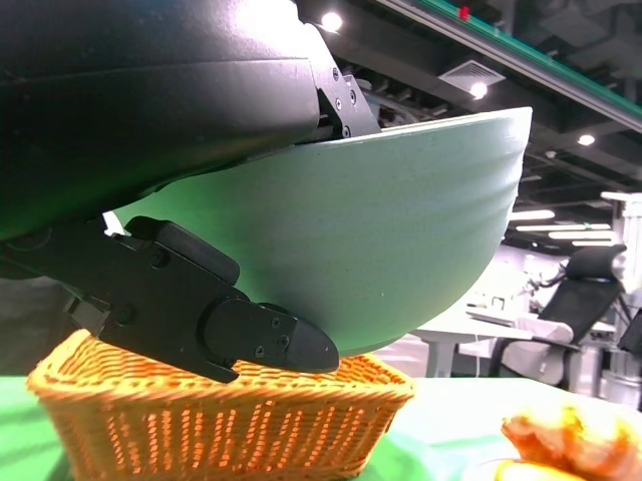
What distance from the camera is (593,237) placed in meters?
4.86

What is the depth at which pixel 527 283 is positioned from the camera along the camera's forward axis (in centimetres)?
224.0

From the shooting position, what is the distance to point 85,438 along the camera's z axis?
252 mm

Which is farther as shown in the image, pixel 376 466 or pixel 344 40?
pixel 344 40

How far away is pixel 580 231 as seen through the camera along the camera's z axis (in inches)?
195.96

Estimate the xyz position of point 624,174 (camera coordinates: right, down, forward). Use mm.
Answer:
(3527, -791, 4626)

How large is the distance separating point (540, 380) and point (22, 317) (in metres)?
1.83

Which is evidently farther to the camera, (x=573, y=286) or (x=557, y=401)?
(x=573, y=286)

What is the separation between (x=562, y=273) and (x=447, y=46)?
7.560 feet

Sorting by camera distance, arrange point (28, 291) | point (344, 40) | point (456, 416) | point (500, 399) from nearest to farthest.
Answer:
point (456, 416), point (500, 399), point (28, 291), point (344, 40)

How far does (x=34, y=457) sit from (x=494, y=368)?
71.66 inches

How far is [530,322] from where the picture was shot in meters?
1.85

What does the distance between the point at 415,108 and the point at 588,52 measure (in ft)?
5.39

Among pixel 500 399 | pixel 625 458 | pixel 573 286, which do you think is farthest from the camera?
pixel 573 286

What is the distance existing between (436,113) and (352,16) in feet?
5.38

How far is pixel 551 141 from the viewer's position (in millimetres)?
4296

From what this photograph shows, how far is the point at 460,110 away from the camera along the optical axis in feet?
13.89

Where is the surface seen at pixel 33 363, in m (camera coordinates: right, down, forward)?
(-0.526, 0.218, 0.695)

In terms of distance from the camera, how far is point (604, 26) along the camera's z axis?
285.5cm

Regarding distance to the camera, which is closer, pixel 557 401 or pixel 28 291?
pixel 557 401

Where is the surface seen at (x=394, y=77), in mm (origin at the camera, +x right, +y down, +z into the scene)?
(614, -1503, 3604)

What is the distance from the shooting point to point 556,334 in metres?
1.68

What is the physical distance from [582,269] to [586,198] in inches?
151.32
